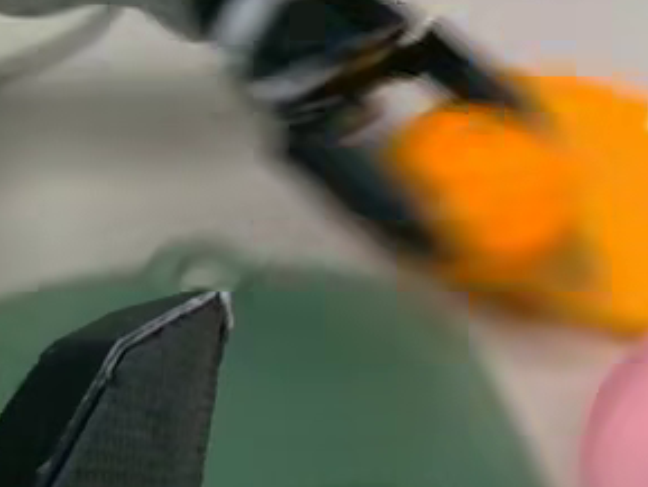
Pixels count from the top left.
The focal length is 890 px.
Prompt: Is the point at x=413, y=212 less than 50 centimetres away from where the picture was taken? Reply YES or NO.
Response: YES

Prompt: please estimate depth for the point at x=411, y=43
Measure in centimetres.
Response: 34.9 centimetres

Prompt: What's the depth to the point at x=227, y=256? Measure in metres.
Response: 0.378 metres

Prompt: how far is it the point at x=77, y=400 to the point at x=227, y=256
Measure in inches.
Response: 12.1 inches

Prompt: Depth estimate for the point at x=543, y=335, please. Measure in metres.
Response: 0.374 metres

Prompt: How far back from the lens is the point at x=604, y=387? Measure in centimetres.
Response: 34.6 centimetres

